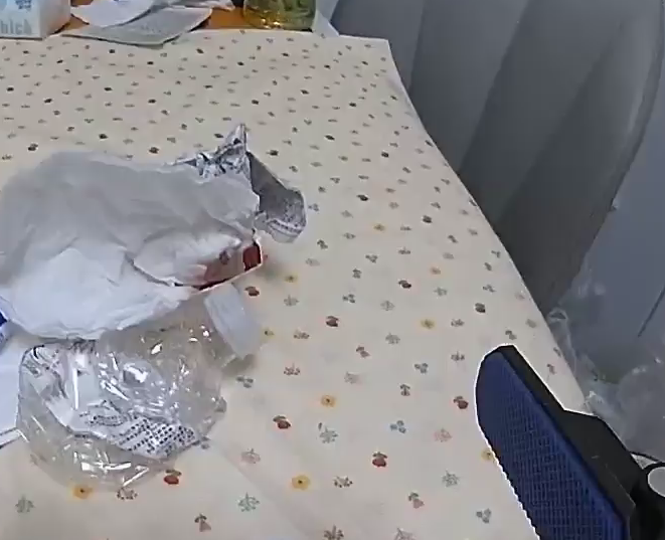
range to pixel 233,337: 255 mm
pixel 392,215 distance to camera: 415 mm
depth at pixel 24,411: 239 mm
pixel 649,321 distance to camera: 1182 mm
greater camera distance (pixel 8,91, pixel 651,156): Pixel 651,156
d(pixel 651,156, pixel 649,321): 334 mm
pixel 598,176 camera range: 609 mm
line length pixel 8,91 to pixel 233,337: 365 mm
